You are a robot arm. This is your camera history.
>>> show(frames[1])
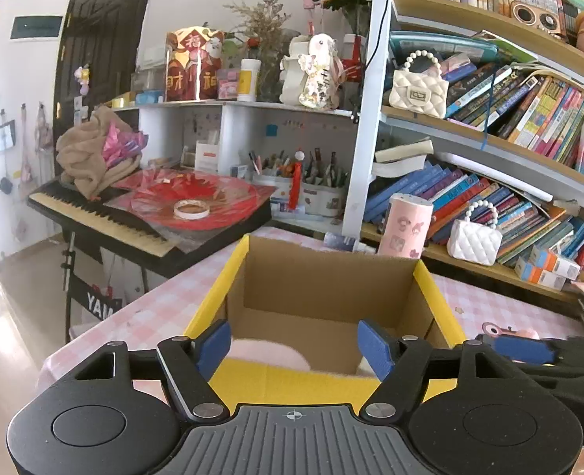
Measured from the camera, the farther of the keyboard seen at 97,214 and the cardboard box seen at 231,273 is the keyboard.
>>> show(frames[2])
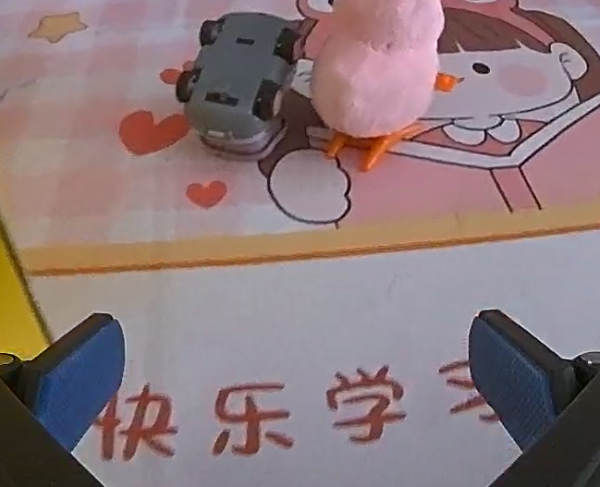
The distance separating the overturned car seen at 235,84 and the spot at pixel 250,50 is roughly 17 mm.
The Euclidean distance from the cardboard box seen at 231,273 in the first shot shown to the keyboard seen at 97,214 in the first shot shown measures 576 mm.
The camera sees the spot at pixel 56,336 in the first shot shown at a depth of 1065 mm.
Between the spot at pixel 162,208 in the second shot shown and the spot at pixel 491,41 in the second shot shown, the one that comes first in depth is the spot at pixel 162,208 in the second shot shown.
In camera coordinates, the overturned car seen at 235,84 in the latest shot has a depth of 275 mm.
